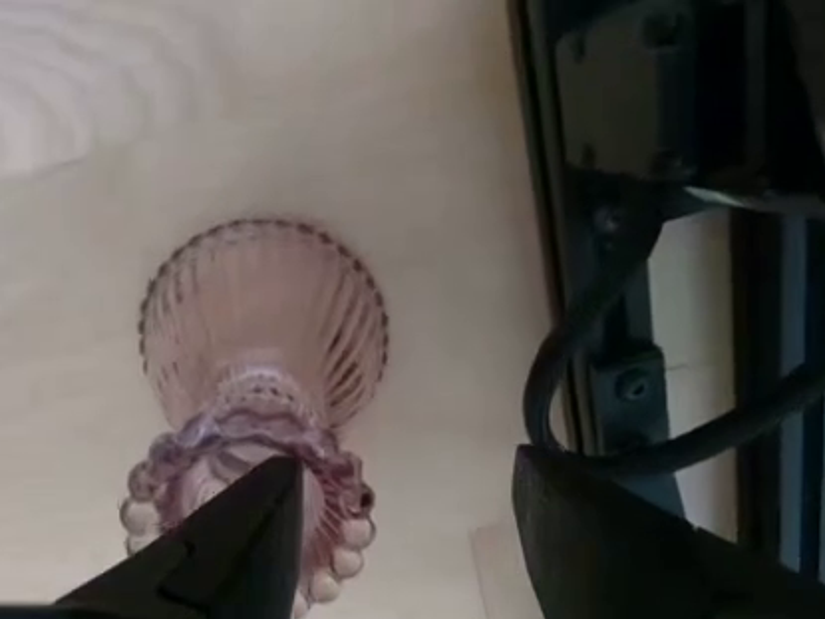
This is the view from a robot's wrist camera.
Operator: Left or right of the gripper: the pale pink holder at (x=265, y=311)? Return JSON.
Robot: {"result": "left"}
Operator: After going 4 inches forward, am I still short of the pale pink holder? Return JSON.
Robot: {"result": false}
